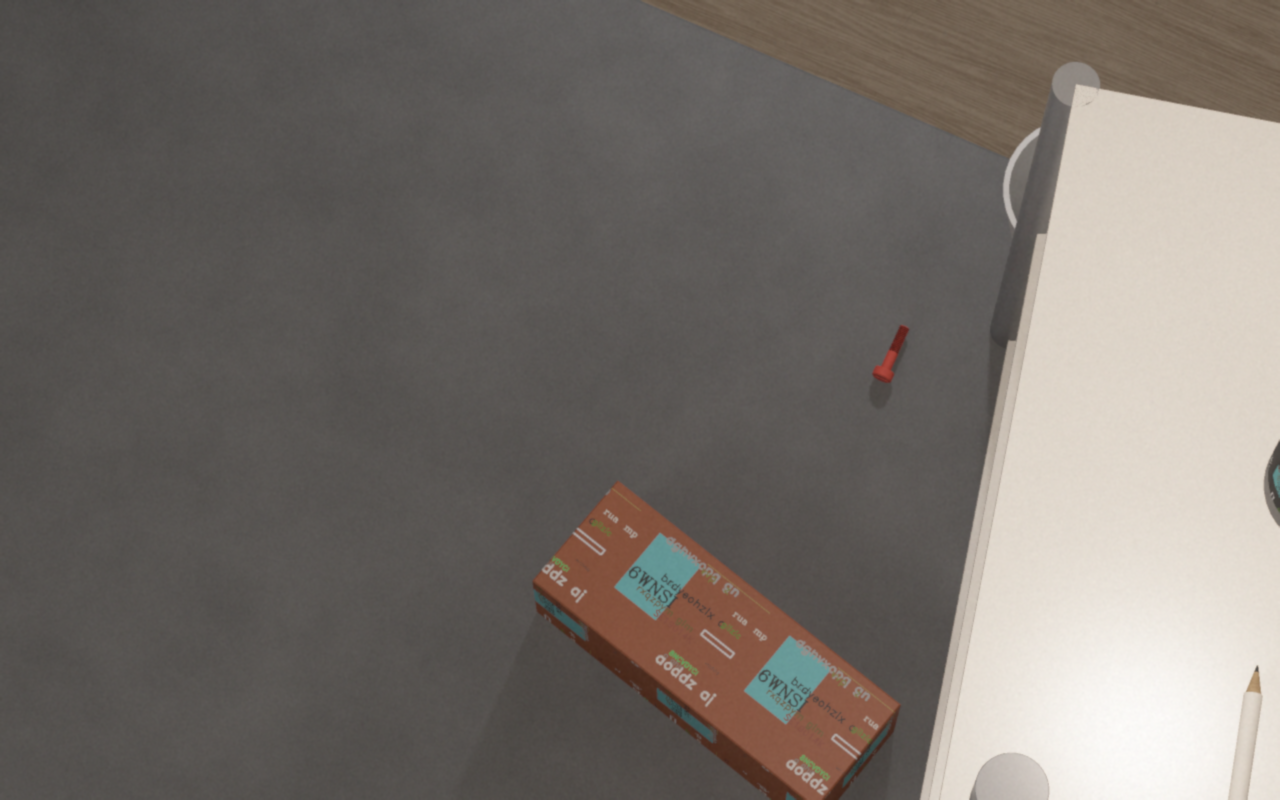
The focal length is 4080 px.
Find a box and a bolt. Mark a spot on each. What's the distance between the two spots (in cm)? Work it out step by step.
Box: pixel (713, 653), depth ≈ 210.6 cm
Bolt: pixel (890, 357), depth ≈ 221.5 cm
Difference in the image plane ≈ 18.2 cm
Depth difference = 221.5 - 210.6 = 10.9 cm
Total distance = √(difference in the image plane² + depth difference²) = √(18.2² + 10.9²) = 21.2 cm
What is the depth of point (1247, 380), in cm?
182.0
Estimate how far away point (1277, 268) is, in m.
1.83
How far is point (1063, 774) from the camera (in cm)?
177.2
